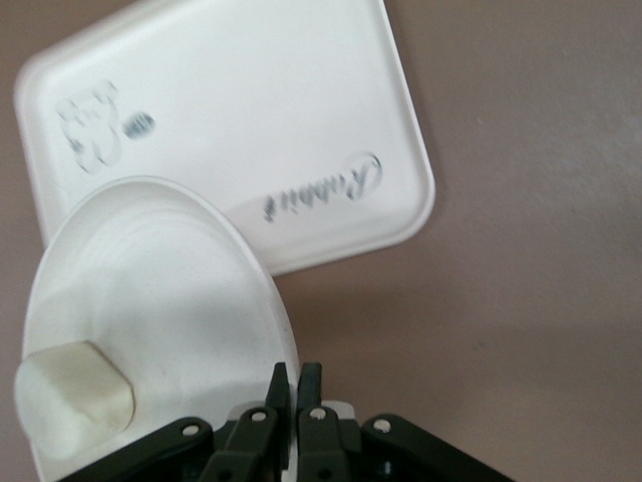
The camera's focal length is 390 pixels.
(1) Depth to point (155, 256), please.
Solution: 19.5 centimeters.
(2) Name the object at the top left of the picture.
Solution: A white rectangular tray
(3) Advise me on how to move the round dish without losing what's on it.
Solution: Grip it firmly by the rim and keep it level so the pale block doesn't slide off.
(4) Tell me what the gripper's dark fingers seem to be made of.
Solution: They seem to be made of black plastic, held together with metal screws.
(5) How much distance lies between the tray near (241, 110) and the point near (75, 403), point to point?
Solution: Close to 20.5 centimeters.
